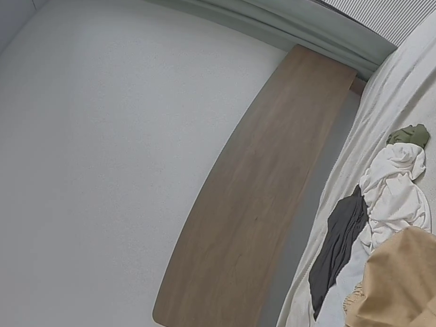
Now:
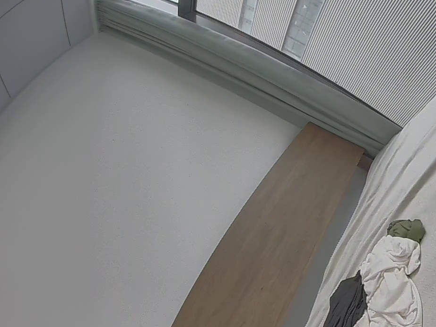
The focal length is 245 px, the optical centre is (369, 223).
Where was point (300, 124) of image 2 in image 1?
[287, 47]
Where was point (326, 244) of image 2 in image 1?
[320, 170]
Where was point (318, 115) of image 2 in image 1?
[306, 35]
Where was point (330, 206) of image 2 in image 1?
[323, 130]
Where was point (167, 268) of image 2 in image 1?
[157, 208]
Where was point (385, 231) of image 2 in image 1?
[384, 143]
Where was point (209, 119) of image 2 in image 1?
[188, 51]
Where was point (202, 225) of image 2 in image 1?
[189, 160]
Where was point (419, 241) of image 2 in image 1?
[423, 146]
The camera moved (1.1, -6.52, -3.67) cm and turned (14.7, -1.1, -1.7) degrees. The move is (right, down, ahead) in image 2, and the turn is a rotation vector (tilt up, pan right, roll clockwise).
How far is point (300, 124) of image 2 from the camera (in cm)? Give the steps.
Same point in image 1: (287, 47)
Lens distortion: too large to triangulate
Estimated depth ≈ 144.9 cm
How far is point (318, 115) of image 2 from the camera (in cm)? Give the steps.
Same point in image 1: (306, 35)
Lens distortion: too large to triangulate
Estimated depth ≈ 133.3 cm
